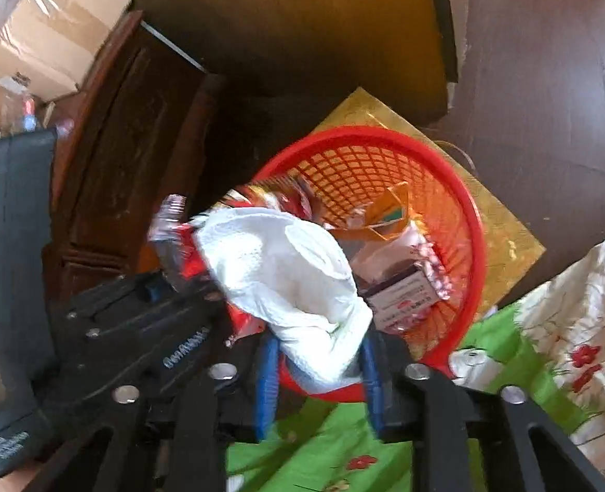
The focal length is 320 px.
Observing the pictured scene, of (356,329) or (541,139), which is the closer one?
(356,329)

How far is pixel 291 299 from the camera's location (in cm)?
10.8

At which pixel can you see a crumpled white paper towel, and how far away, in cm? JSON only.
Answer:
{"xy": [287, 277], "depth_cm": 11.1}

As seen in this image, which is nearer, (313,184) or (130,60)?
(313,184)

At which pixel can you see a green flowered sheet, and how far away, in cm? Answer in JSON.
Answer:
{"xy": [344, 480], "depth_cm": 22.6}

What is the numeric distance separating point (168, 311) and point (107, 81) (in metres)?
0.428

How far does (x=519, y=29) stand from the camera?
48.4 centimetres

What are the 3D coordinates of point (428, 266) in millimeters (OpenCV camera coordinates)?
(118, 20, 284)

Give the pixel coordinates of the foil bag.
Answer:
[173, 236]

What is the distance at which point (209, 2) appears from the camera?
40.2 centimetres

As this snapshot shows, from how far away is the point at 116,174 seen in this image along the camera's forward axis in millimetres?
429

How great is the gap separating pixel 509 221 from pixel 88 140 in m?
0.582

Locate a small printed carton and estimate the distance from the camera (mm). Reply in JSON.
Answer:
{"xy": [401, 295], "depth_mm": 286}

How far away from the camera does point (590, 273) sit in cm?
26.8

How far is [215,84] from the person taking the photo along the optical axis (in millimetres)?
542

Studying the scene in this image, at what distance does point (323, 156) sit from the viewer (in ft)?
0.895

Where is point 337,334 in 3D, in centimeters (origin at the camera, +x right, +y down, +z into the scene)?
(1.1, 2.9, 10.2)

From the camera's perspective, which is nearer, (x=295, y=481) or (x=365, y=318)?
(x=365, y=318)

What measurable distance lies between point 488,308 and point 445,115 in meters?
0.399

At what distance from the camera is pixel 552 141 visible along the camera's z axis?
0.442 meters

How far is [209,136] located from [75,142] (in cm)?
26.7
